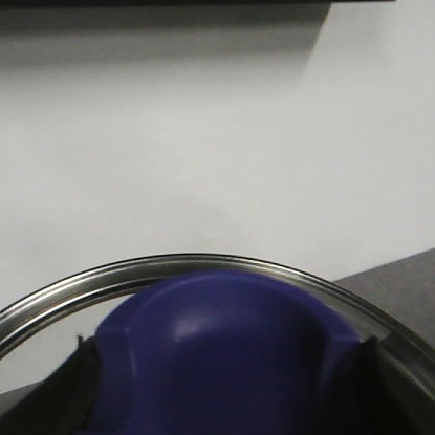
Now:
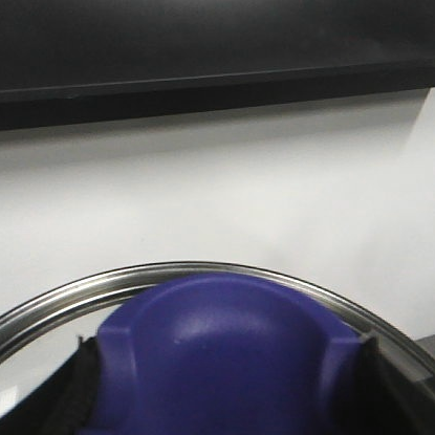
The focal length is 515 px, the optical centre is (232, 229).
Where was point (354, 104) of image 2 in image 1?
[245, 22]
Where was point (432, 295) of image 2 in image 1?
[331, 240]
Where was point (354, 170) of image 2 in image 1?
[247, 101]
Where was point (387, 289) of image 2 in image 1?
[285, 235]
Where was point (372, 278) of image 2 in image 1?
[269, 222]
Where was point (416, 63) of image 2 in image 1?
out of view
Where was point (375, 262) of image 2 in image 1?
[272, 206]
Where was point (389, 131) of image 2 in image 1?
[285, 58]
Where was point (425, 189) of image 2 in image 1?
[324, 126]
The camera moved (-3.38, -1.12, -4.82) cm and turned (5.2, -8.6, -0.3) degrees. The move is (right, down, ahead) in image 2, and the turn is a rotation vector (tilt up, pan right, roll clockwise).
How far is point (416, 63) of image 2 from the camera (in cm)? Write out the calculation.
In image 1: out of view, so can't triangulate
Depth: about 35.3 cm
